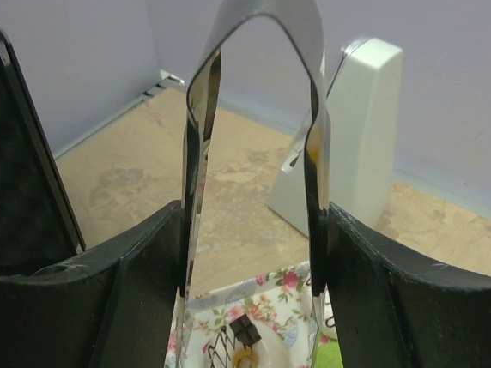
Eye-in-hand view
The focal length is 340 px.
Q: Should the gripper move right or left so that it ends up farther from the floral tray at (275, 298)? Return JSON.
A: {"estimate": "left"}
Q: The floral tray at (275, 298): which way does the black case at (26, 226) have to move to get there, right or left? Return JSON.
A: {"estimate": "right"}
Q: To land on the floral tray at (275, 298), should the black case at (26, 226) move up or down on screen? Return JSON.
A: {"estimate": "down"}
